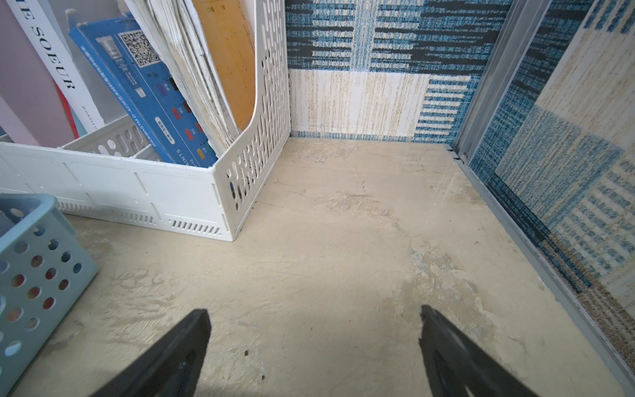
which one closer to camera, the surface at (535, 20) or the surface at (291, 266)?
surface at (291, 266)

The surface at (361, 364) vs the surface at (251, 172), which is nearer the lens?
surface at (361, 364)

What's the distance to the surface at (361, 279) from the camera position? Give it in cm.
22.2

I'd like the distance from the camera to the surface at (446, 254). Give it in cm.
24.5

